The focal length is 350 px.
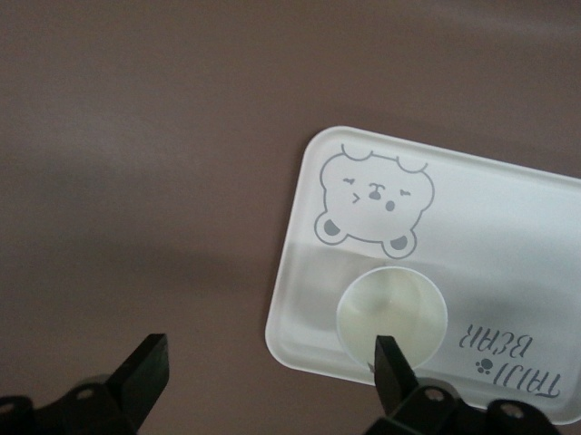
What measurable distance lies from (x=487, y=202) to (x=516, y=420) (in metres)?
0.26

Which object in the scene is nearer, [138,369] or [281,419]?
[138,369]

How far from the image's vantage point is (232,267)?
32.4 centimetres

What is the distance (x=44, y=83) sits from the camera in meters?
0.31

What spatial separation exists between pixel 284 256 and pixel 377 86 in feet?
0.56

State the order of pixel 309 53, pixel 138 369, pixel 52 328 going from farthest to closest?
pixel 52 328 → pixel 309 53 → pixel 138 369

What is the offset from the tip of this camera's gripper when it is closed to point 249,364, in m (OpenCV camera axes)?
(-0.031, 0.073, 0.167)

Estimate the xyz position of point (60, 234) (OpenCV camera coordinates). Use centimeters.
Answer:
(-21.5, 1.2, 32.3)

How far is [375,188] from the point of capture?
31.4 cm

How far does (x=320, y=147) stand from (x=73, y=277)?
0.26 metres

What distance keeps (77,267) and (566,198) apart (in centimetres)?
45.1

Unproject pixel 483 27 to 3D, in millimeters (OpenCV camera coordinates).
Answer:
(166, -170, 305)

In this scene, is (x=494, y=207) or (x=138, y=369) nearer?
(x=138, y=369)

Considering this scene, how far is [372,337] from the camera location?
31.7cm

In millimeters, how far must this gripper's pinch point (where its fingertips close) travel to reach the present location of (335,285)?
165

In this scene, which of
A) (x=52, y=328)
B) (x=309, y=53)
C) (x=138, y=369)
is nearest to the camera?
(x=138, y=369)

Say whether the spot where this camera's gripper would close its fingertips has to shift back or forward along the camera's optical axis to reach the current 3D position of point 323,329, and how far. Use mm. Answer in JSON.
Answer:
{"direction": "forward", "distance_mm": 160}

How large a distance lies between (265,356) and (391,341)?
214mm

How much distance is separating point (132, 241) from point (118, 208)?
3.2cm

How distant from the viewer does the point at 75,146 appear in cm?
31.6

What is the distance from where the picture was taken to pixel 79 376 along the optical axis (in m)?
0.33

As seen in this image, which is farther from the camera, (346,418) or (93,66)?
(346,418)

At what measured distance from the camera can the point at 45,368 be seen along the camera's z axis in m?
0.33

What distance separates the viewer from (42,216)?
1.054 feet

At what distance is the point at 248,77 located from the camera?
310 mm

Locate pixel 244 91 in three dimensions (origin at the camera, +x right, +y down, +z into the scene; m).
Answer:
(-0.043, -0.116, 0.311)

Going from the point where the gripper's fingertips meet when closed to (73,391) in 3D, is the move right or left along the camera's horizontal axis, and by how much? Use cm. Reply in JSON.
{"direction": "left", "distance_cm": 5.7}
